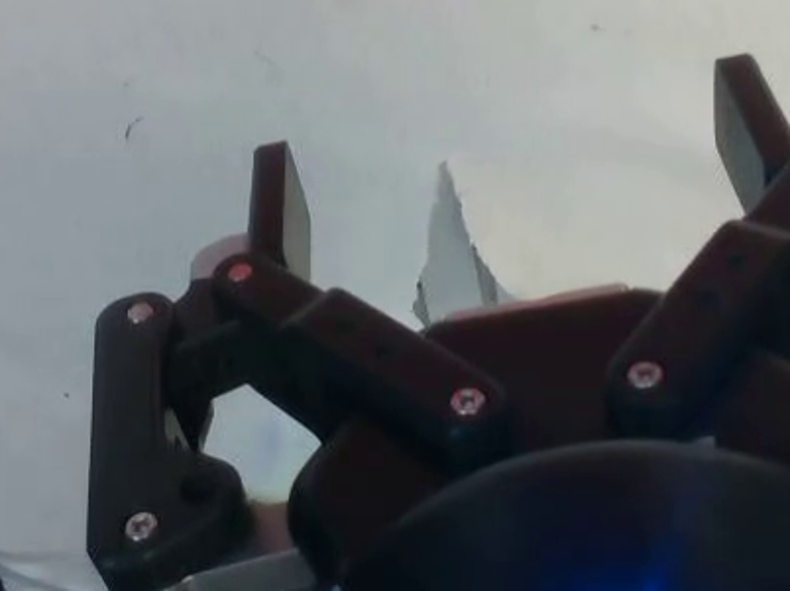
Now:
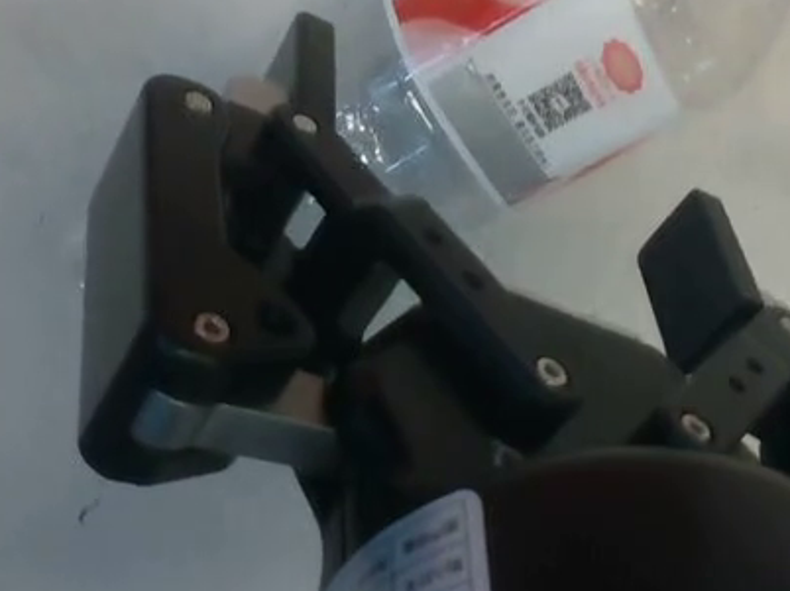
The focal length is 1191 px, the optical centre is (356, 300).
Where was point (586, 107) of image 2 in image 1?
out of view
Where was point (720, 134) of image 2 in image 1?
out of view
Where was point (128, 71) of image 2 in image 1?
out of view
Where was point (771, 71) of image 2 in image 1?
out of view
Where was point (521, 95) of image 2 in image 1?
out of view
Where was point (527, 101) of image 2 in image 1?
out of view
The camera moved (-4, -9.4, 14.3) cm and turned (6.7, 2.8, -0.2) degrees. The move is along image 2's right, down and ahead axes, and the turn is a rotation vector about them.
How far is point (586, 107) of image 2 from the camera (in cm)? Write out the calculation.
Match in image 1: out of view, so can't triangulate
Estimated depth ≈ 27.4 cm
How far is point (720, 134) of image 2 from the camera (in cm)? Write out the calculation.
Match in image 1: out of view, so can't triangulate
Estimated depth ≈ 35.2 cm
